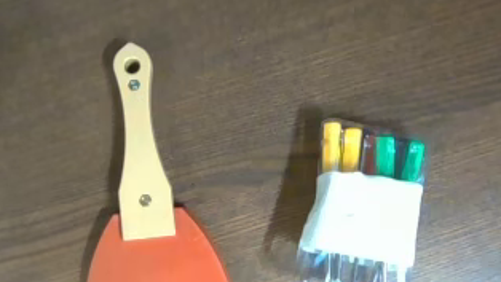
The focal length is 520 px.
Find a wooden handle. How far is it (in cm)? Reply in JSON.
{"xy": [145, 191], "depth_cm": 33.5}
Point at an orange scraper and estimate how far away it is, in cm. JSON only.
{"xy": [157, 276], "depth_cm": 33.6}
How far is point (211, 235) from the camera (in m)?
0.347
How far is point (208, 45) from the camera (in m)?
0.361
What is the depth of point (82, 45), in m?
0.364
